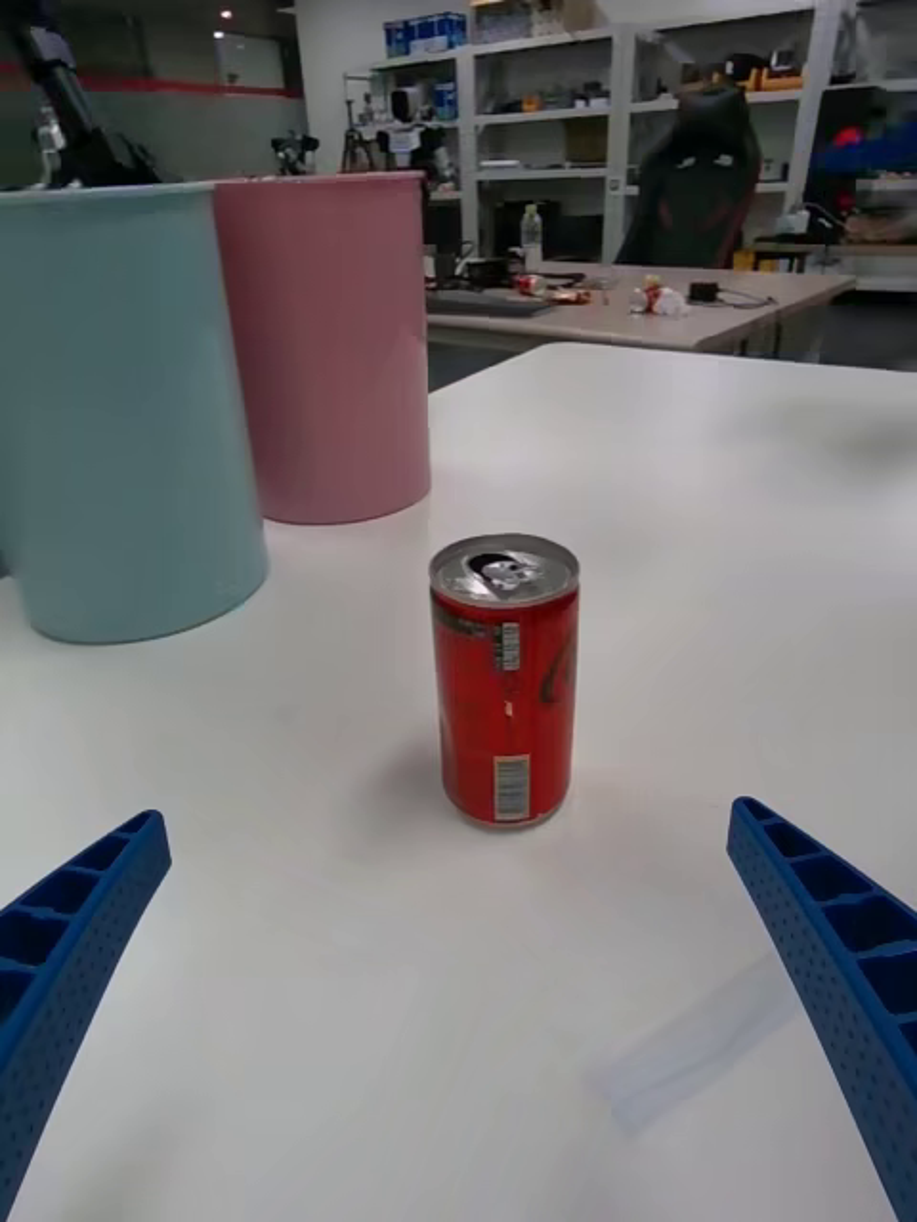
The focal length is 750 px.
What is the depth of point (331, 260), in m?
0.455
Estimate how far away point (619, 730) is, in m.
0.335
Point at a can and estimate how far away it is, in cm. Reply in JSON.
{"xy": [501, 680], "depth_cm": 25.2}
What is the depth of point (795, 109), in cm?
550.4
